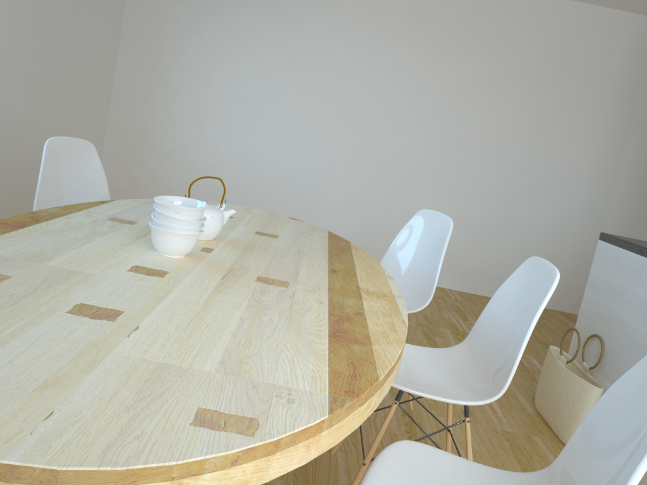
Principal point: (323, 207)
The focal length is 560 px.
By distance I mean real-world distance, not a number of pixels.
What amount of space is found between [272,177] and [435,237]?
264 centimetres

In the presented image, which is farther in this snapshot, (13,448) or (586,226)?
(586,226)

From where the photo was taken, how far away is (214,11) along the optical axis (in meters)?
4.85

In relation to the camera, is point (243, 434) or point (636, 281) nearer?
point (243, 434)

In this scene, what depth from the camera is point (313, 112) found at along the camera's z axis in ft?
16.3

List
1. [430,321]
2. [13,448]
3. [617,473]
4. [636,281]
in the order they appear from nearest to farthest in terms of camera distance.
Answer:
[13,448], [617,473], [636,281], [430,321]

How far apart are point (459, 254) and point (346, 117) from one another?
1.62m

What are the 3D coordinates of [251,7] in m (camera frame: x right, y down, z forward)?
(-0.62, -1.73, 4.84)

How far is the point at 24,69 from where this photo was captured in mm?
3504

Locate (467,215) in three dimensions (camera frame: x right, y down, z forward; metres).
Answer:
(1.30, 0.07, 5.06)

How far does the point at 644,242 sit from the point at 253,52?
135 inches

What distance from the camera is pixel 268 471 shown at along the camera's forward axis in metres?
0.77

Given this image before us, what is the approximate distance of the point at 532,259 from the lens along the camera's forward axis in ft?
6.11

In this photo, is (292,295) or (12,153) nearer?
(292,295)

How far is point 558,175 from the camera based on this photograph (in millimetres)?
5008

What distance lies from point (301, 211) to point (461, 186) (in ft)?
4.78

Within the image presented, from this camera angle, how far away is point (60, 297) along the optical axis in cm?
112

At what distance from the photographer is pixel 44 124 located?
3888 millimetres

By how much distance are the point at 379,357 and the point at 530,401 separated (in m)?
2.16

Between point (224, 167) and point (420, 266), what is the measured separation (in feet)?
9.23

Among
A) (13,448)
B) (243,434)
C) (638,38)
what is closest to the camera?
(13,448)

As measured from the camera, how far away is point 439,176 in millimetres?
5019

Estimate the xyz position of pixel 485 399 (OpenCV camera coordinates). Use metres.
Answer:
(0.47, 0.56, 1.62)
